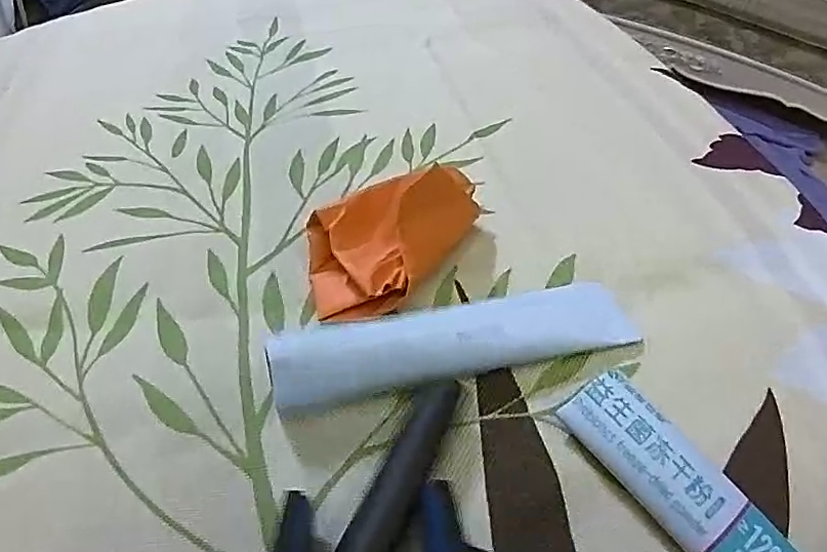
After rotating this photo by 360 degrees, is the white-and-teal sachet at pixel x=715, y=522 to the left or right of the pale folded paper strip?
right
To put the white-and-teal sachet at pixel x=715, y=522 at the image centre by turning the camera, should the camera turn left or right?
right
